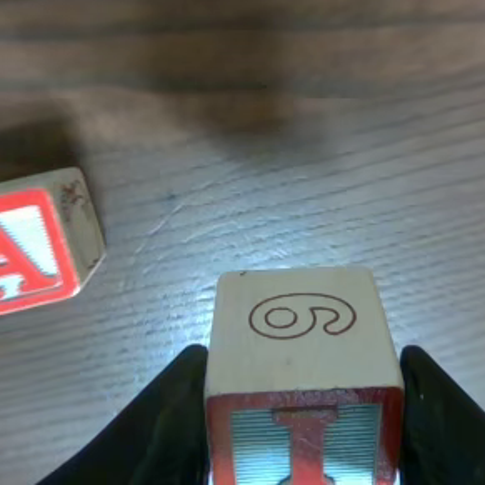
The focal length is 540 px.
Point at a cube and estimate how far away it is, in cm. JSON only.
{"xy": [302, 375], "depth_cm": 8.1}
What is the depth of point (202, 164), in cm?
16.3
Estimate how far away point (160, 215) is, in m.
0.17
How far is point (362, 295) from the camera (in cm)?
9.9
